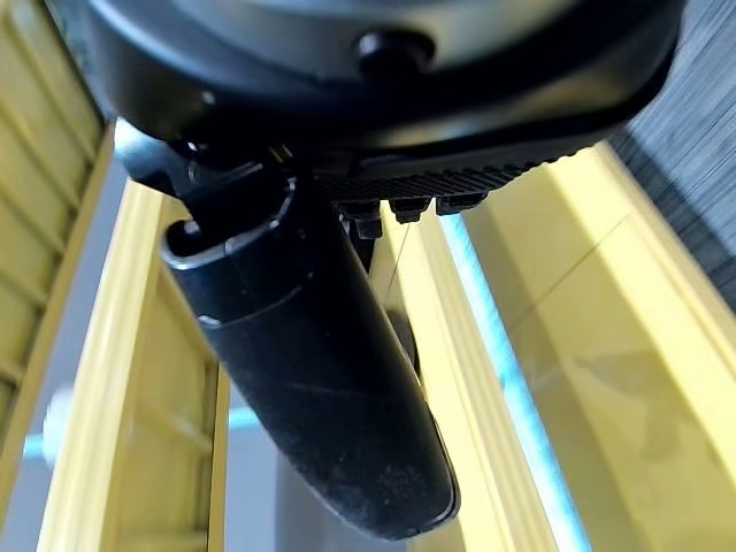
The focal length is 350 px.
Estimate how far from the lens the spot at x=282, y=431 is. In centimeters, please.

About 7.5 centimeters.

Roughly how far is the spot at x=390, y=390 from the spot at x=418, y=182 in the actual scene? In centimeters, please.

roughly 4.7 centimeters

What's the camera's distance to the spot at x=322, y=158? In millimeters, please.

I'd say 60 millimeters.

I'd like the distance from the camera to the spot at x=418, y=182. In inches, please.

The spot at x=418, y=182 sits about 3.0 inches away.

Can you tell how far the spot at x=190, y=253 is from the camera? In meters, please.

0.062 meters or so.

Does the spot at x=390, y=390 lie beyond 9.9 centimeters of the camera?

no

